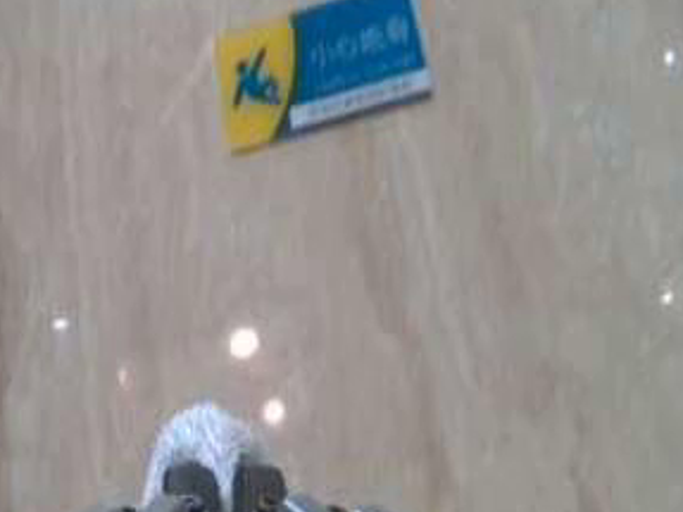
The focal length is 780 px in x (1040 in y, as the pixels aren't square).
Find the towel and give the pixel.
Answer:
[203,444]

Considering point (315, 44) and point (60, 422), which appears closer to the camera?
point (60, 422)

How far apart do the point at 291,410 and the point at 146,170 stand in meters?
0.137

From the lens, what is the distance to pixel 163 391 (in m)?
0.409

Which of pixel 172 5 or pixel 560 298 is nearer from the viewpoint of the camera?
pixel 560 298

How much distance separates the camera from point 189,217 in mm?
433

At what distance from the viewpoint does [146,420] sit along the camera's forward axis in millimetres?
406

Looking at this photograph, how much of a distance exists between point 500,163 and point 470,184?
1.9cm

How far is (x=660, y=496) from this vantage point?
15.40 inches

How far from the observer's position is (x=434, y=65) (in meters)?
0.451

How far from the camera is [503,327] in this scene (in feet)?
1.353

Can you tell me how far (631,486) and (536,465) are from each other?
41mm

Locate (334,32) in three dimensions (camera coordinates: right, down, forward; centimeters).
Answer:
(-0.5, -9.9, 45.8)

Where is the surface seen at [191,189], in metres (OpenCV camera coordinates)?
(-0.086, -0.029, 0.437)

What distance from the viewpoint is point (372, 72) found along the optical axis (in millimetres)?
450

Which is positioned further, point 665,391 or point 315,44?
point 315,44

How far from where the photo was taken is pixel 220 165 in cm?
44.0

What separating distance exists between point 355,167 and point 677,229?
6.28 inches
